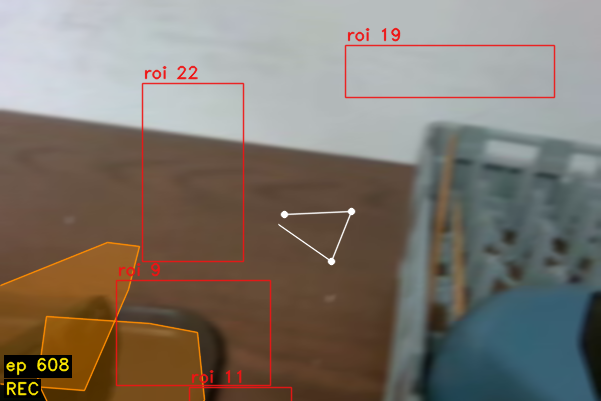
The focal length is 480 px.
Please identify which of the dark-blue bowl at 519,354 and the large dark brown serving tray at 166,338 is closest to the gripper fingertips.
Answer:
dark-blue bowl
